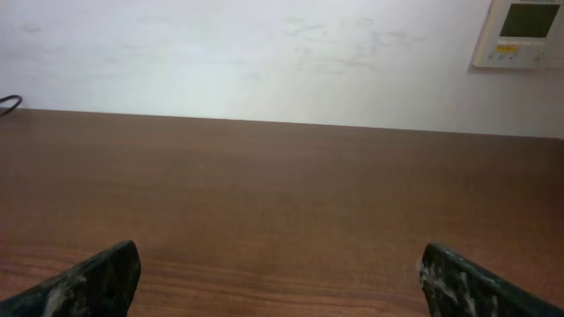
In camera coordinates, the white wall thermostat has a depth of 503 millimetres.
